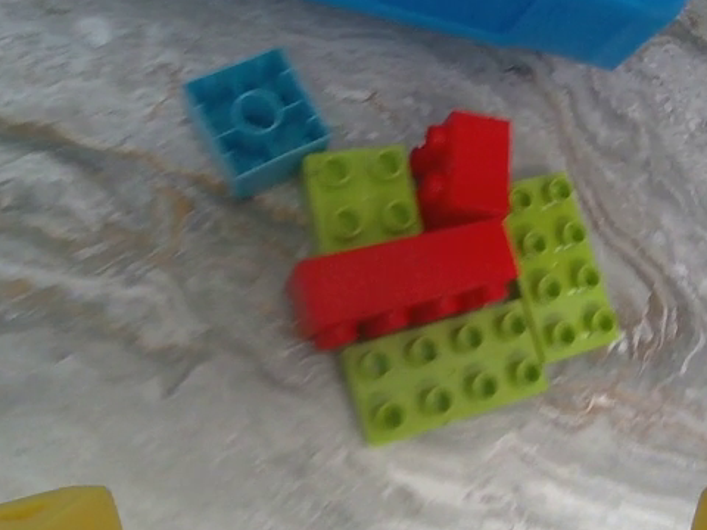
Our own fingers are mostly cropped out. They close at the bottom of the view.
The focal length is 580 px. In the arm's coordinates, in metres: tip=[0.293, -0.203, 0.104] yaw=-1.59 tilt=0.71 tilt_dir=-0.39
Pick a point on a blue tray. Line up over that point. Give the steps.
Blue tray: at (586, 6)
Going straight down, the gripper lands at: (318, 476)
Error right in the image ≈ 0.068 m
Error up in the image ≈ 0.138 m
Image right, in the arm's axes = (cos(yaw), sin(yaw)) = (cos(-1.59), sin(-1.59)) = (-0.019, -1.000)
Image up, in the arm's axes = (-sin(yaw), cos(yaw)) = (1.000, -0.019)
Move = error right × image right + error up × image up = 0.068 × (-0.019, -1.000) + 0.138 × (1.000, -0.019) = (0.137, -0.071) m
New position = tip + move = (0.293, -0.203) + (0.137, -0.071) = (0.430, -0.274) m
Distance to move = √(0.137² + (-0.071)²) = 0.154 m
Lined up already (within 0.02 m)? 0.154 ≥ 0.02, so no
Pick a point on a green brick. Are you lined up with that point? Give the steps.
Green brick: at (361, 190)
Going straight down, the gripper lands at: (318, 476)
Error right in the image ≈ 0.007 m
Error up in the image ≈ 0.085 m
Image right, in the arm's axes = (cos(yaw), sin(yaw)) = (cos(-1.59), sin(-1.59)) = (-0.019, -1.000)
Image up, in the arm's axes = (-sin(yaw), cos(yaw)) = (1.000, -0.019)
Move = error right × image right + error up × image up = 0.007 × (-0.019, -1.000) + 0.085 × (1.000, -0.019) = (0.085, -0.009) m
New position = tip + move = (0.293, -0.203) + (0.085, -0.009) = (0.378, -0.212) m
Distance to move = √(0.085² + (-0.009)²) = 0.085 m
Lined up (within 0.02 m)? 0.085 ≥ 0.02, so no
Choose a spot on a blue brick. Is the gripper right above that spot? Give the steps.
Blue brick: at (257, 118)
Going straight down, the gripper lands at: (318, 476)
Error right in the image ≈ -0.024 m
Error up in the image ≈ 0.106 m
Image right, in the arm's axes = (cos(yaw), sin(yaw)) = (cos(-1.59), sin(-1.59)) = (-0.019, -1.000)
Image up, in the arm's axes = (-sin(yaw), cos(yaw)) = (1.000, -0.019)
Move = error right × image right + error up × image up = -0.024 × (-0.019, -1.000) + 0.106 × (1.000, -0.019) = (0.106, 0.022) m
New position = tip + move = (0.293, -0.203) + (0.106, 0.022) = (0.399, -0.181) m
Distance to move = √(0.106² + 0.022²) = 0.108 m
Lined up (within 0.02 m)? 0.108 ≥ 0.02, so no
